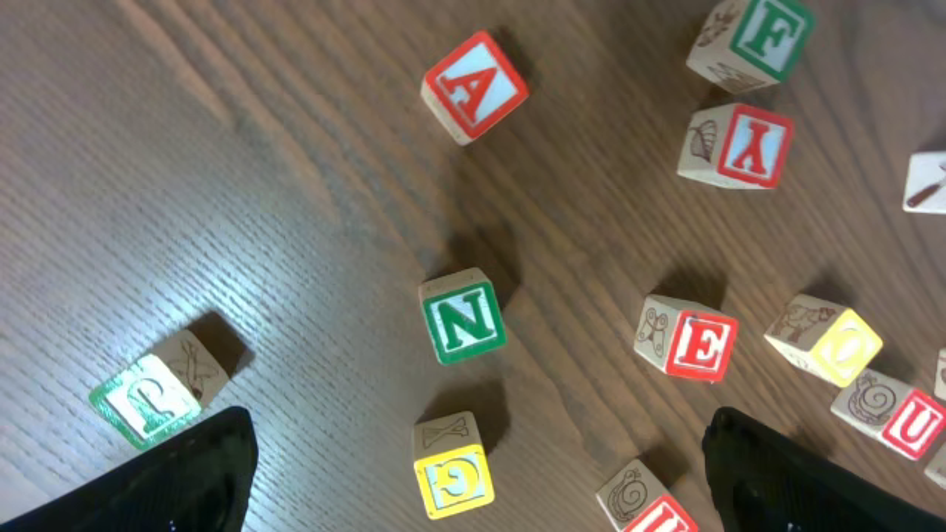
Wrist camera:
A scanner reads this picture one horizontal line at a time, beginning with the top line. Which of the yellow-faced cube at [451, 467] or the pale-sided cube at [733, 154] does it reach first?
the pale-sided cube

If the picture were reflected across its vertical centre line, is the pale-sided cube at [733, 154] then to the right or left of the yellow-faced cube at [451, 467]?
left

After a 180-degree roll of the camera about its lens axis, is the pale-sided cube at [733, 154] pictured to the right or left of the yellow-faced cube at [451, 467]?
left

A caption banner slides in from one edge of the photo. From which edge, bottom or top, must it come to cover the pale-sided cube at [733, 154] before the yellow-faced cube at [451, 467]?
top

